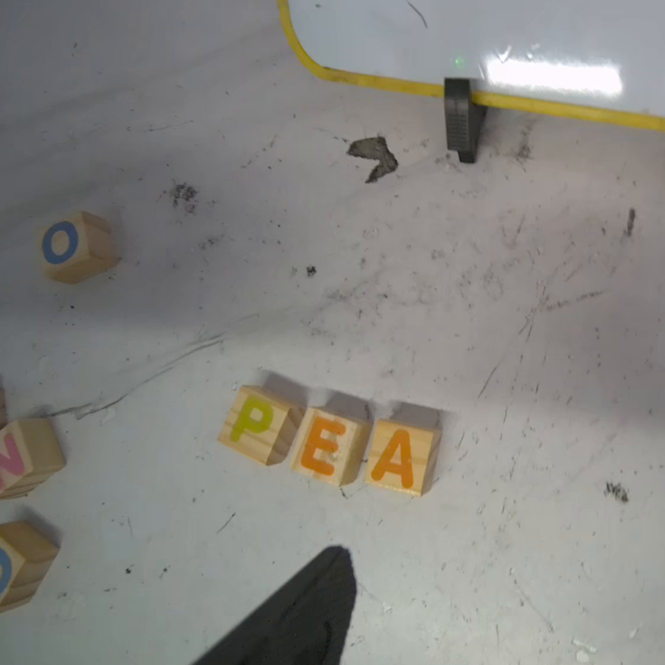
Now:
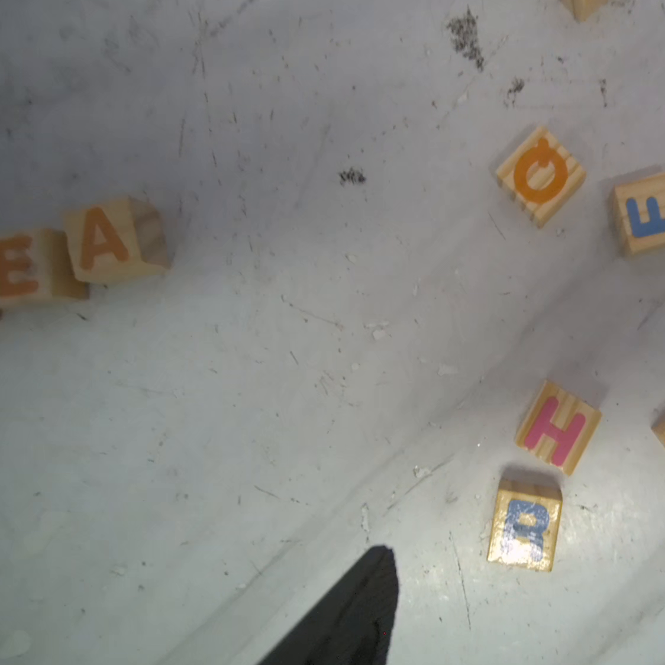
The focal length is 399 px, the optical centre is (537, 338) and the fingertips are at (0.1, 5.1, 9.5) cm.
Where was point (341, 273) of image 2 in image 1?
[571, 577]
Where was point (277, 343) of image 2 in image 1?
[489, 611]
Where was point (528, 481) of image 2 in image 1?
out of view
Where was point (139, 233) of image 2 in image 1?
[427, 466]
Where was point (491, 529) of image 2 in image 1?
out of view
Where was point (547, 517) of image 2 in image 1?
out of view
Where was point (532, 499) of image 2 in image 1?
out of view
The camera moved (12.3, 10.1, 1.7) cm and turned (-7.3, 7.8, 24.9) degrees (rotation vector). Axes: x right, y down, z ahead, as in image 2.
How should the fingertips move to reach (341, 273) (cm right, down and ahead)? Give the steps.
In image 1: (571, 577)
Lens distortion: small
With the camera's turn undone = (571, 577) rotated by (7.3, -7.8, -24.9) degrees = (597, 489)
Parallax in x = 597 - 341 = 256 px
Pixels from centre = 597 - 537 = 60 px
Depth = (focal length × move right - pixels from centre × move ahead) / parallax = (399 × 12.3 - 60 × 1.7) / 256 = (4907.7 - 102) / 256 = 4805.7 / 256 = 18.8 cm
Right of the camera ≈ -9.3 cm
Down from the camera ≈ -2.8 cm
Offset = (right, down, depth) - fingertips = (-9.3, -2.8, 18.8) - (0.1, 5.1, 9.5) = (-9.4, -7.9, 9.3) cm
Between the fingers? no
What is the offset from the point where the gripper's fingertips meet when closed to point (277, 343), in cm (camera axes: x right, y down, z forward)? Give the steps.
In image 1: (489, 611)
Lens distortion: small
With the camera's turn undone = (489, 611) rotated by (7.3, -7.8, -24.9) degrees = (542, 551)
Parallax in x = 542 - 277 = 265 px
Pixels from centre = 542 - 537 = 5 px
Depth = (focal length × move right - pixels from centre × move ahead) / parallax = (399 × 12.3 - 5 × 1.7) / 265 = (4907.7 - 8.5) / 265 = 4899.2 / 265 = 18.5 cm
Right of the camera = (x - centre x) × depth / focal length = (277 - 537) × 18.5 / 399 = -12.1 cm
Down from the camera = (y - centre y) × depth / focal length = (343 - 338) × 18.5 / 399 = 0.2 cm
Offset = (right, down, depth) - fingertips = (-12.1, 0.2, 18.5) - (0.1, 5.1, 9.5) = (-12.2, -4.9, 9.0) cm
Between the fingers? no
